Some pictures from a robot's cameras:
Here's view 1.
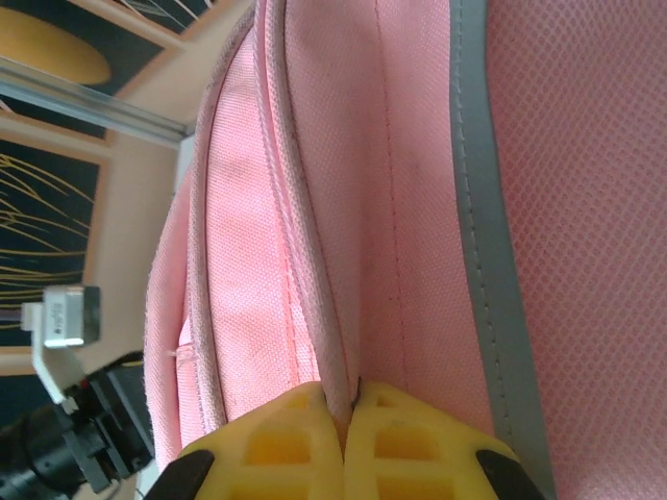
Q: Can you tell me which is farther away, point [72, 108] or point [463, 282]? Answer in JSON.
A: {"answer": "point [72, 108]"}
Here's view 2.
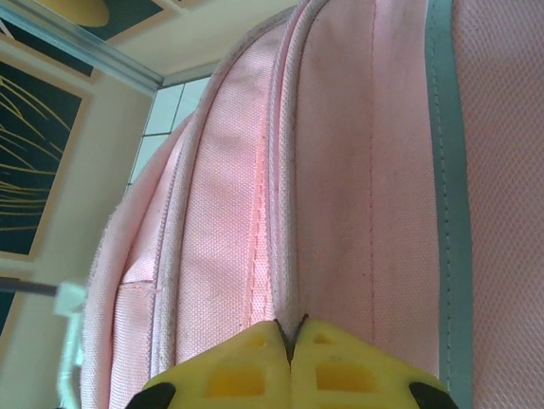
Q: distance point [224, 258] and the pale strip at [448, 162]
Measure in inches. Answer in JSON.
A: {"answer_in": 3.1}
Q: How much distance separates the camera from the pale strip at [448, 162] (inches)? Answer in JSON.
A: {"answer_in": 4.6}
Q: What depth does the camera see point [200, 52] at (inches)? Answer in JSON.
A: {"answer_in": 25.2}
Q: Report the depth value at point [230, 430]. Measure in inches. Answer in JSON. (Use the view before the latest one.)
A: {"answer_in": 2.9}
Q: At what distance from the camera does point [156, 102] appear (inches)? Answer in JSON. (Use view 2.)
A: {"answer_in": 29.3}
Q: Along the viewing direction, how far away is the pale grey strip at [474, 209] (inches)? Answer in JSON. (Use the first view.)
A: {"answer_in": 3.7}
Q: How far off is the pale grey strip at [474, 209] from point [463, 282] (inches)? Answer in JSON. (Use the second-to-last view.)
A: {"answer_in": 0.7}
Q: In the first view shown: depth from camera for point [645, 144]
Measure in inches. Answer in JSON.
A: {"answer_in": 3.6}
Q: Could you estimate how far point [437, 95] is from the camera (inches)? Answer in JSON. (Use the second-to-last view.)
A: {"answer_in": 4.1}
